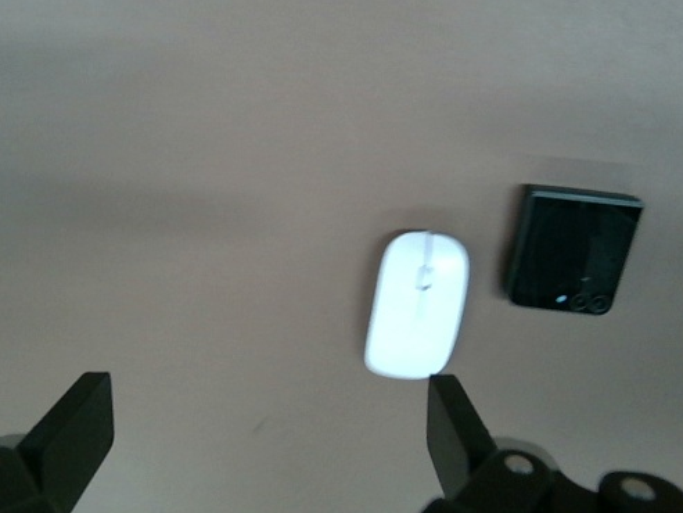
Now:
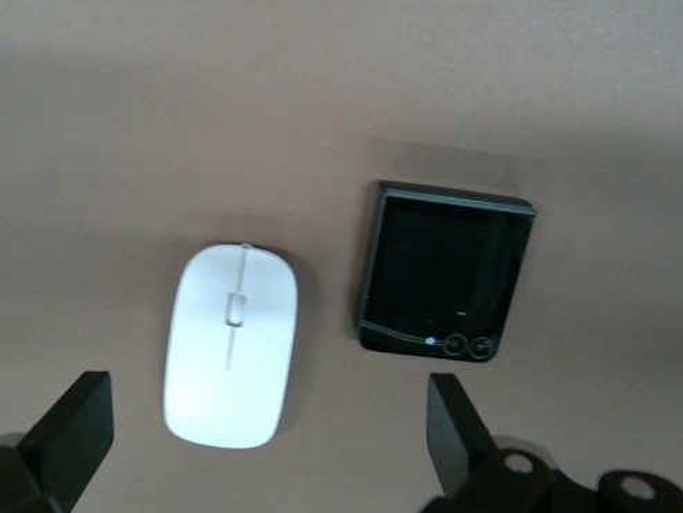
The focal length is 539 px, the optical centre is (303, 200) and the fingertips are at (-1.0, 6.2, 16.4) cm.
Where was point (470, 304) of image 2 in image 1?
[592, 272]
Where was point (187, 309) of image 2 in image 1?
[389, 278]
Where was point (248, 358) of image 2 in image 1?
[432, 312]
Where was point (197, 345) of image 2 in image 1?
[396, 304]
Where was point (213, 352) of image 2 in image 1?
[407, 308]
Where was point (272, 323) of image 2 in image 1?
[449, 287]
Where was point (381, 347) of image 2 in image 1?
[527, 303]
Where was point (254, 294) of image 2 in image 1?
[436, 267]
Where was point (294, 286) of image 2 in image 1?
[466, 261]
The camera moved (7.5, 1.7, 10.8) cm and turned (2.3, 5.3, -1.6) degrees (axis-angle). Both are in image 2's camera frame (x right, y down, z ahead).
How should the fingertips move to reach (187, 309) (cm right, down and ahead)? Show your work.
Match in image 1: (389, 278)
Lens distortion: small
With the camera's turn undone = (389, 278) rotated by (-2.3, -5.3, 1.6) degrees = (336, 301)
Parallax in x = 336 - 187 = 149 px
Pixels from centre = 336 - 303 = 33 px
Depth = (focal length * move right - pixels from centre * move ahead) / parallax = (539 * 7.5 - 33 * 10.8) / 149 = (4042.5 - 356.4) / 149 = 3686.1 / 149 = 24.7 cm
Right of the camera = (x - centre x) * depth / focal length = (187 - 303) * 24.7 / 539 = -5.3 cm
Down from the camera = (y - centre y) * depth / focal length = (309 - 200) * 24.7 / 539 = 5.0 cm
Offset = (right, down, depth) - fingertips = (-5.3, 5.0, 24.7) - (-1.0, 6.2, 16.4) = (-4.3, -1.2, 8.3) cm
Between the fingers? no
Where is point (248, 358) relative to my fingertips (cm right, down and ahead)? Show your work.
Match in image 1: (432, 312)
Lens distortion: small
With the camera's turn undone = (432, 312) rotated by (-2.3, -5.3, 1.6) degrees = (378, 335)
Parallax in x = 378 - 248 = 130 px
Pixels from centre = 378 - 303 = 75 px
Depth = (focal length * move right - pixels from centre * move ahead) / parallax = (539 * 7.5 - 75 * 10.8) / 130 = (4042.5 - 810) / 130 = 3232.5 / 130 = 24.9 cm
Right of the camera = (x - centre x) * depth / focal length = (248 - 303) * 24.9 / 539 = -2.5 cm
Down from the camera = (y - centre y) * depth / focal length = (358 - 200) * 24.9 / 539 = 7.3 cm
Offset = (right, down, depth) - fingertips = (-2.5, 7.3, 24.9) - (-1.0, 6.2, 16.4) = (-1.5, 1.1, 8.5) cm
Between the fingers? no
